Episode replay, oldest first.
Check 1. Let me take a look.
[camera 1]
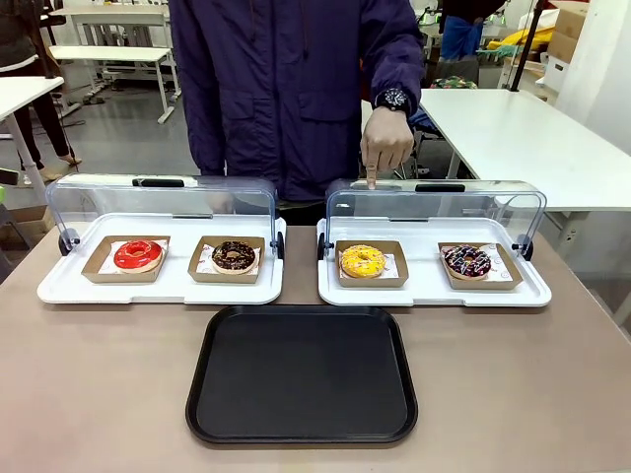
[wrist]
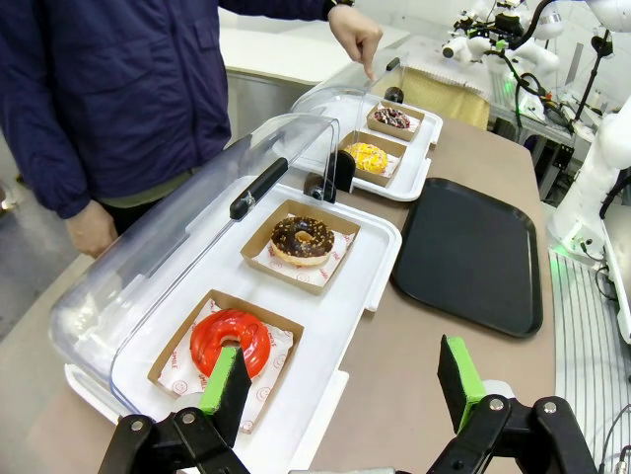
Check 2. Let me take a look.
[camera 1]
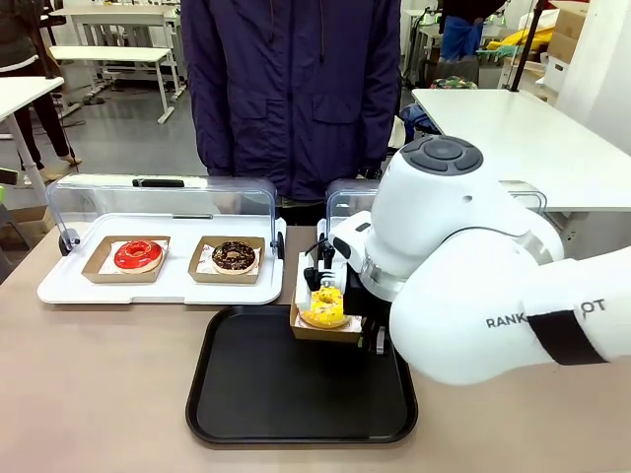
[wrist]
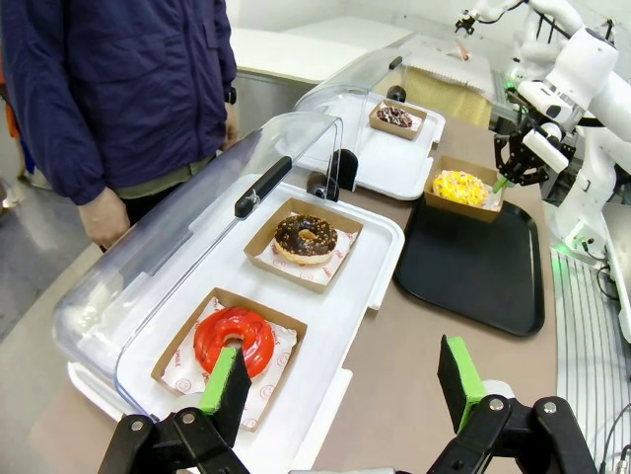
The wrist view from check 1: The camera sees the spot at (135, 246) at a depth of 31.8 centimeters.
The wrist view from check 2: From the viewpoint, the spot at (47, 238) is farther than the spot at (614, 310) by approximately 90.5 centimeters.
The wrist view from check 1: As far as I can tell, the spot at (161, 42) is 45.2 centimeters from the camera.
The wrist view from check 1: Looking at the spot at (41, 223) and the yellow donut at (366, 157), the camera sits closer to the yellow donut at (366, 157).
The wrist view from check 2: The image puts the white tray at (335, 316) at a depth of 46.4 centimeters.
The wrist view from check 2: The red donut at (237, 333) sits 39.9 centimeters from the camera.
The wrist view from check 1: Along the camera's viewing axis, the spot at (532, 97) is 157.8 centimeters out.
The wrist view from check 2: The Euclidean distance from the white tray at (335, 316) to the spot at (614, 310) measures 82.1 centimeters.
